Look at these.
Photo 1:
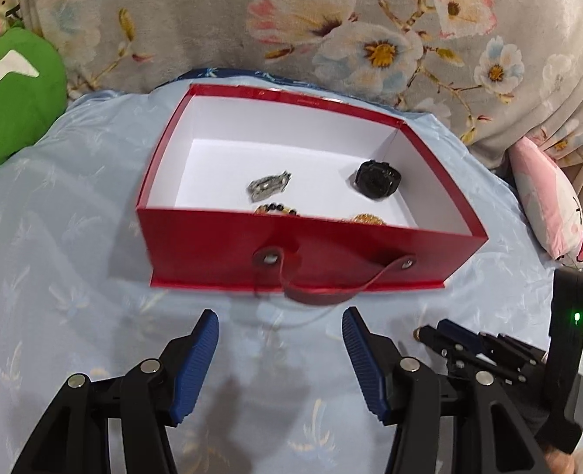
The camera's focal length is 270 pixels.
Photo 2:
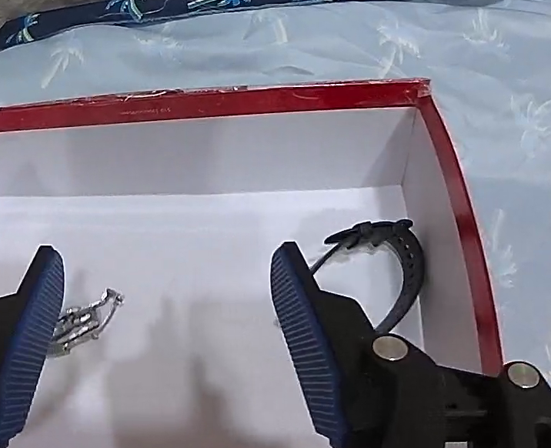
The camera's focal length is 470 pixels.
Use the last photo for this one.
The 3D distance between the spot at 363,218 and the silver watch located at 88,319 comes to 7.1 inches.
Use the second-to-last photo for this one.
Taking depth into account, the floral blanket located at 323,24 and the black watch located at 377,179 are 11.9 inches apart.
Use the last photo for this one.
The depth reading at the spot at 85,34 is 13.6 inches.
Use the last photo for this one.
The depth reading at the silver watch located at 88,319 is 10.4 inches.
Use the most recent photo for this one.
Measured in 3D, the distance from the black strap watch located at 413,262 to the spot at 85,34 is 12.0 inches.
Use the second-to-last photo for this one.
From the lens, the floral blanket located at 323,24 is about 14.3 inches away.
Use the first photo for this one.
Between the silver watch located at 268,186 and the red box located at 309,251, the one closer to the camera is the red box.
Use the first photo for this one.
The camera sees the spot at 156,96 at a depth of 15.1 inches.
